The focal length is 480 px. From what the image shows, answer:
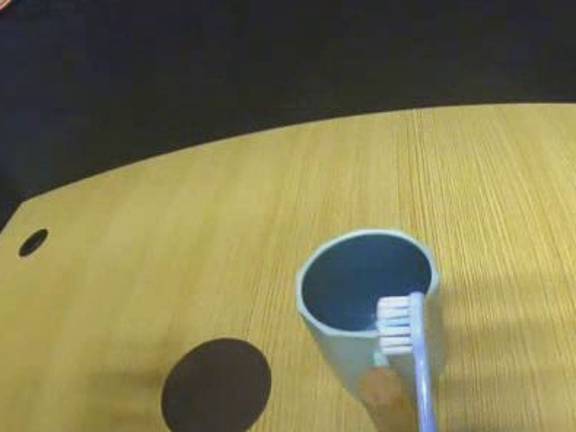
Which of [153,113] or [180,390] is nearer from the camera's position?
[180,390]

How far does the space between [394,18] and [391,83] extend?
0.096 meters

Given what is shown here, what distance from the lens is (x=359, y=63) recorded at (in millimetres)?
491

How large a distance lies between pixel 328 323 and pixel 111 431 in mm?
212

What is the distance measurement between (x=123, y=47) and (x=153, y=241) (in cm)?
26.0

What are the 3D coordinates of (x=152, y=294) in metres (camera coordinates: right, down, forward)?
(-0.132, 0.076, 0.435)

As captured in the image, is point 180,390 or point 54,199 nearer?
point 180,390

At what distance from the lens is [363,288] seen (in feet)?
0.977

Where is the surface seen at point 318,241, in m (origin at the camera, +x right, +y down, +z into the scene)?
(0.027, 0.026, 0.420)

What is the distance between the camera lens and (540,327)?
0.283 metres

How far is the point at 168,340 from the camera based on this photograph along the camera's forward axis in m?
0.383

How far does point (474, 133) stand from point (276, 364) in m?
0.356

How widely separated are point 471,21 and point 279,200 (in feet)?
0.938

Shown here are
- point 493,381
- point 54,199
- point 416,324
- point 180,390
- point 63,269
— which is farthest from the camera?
point 54,199

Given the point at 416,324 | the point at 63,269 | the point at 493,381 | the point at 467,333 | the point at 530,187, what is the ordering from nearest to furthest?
the point at 416,324
the point at 493,381
the point at 467,333
the point at 530,187
the point at 63,269

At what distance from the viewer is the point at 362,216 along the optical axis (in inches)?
16.92

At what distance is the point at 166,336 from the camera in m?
0.387

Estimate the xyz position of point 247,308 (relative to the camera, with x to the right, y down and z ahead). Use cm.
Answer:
(-3.5, 8.5, 38.3)

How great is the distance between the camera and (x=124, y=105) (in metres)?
0.564

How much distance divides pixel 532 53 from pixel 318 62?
22.5cm

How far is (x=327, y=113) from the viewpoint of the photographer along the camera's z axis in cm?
55.5

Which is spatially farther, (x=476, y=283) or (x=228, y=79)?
(x=228, y=79)

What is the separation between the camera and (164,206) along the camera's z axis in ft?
1.798
